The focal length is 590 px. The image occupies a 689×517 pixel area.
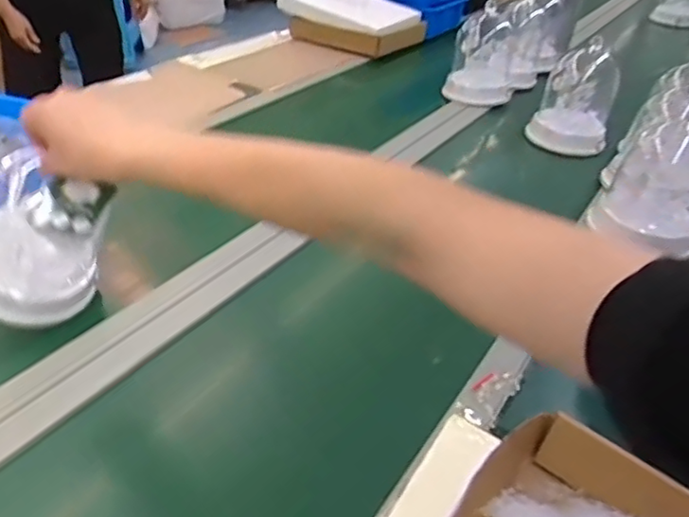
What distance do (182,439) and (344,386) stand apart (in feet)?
0.752

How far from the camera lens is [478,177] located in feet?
4.870

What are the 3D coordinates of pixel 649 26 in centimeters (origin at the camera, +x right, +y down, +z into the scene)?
(101.0, -77.2, 202.2)

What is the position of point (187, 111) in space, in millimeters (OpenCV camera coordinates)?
(-359, -337, 1320)

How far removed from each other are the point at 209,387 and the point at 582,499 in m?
0.447

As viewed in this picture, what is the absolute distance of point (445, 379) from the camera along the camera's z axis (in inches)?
27.25

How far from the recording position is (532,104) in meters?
1.428

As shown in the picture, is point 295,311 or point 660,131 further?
point 660,131

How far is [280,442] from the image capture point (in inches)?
29.64

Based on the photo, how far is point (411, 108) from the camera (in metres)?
1.586

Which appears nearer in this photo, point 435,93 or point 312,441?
point 312,441

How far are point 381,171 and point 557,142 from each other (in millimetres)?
941

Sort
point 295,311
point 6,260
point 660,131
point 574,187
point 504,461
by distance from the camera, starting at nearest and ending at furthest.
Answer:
point 504,461
point 6,260
point 295,311
point 660,131
point 574,187

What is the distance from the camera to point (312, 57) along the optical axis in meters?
1.603

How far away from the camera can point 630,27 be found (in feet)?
6.908

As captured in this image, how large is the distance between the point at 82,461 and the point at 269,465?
0.239 metres

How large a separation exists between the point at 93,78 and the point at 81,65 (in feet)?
0.177

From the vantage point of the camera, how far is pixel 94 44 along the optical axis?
1.981m

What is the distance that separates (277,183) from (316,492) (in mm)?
493

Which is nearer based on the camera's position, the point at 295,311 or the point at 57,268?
the point at 57,268

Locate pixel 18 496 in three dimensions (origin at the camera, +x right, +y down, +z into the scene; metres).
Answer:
(-0.399, 0.292, 0.692)

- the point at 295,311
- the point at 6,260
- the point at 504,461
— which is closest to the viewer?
the point at 504,461

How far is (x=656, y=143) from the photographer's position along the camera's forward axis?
0.851m
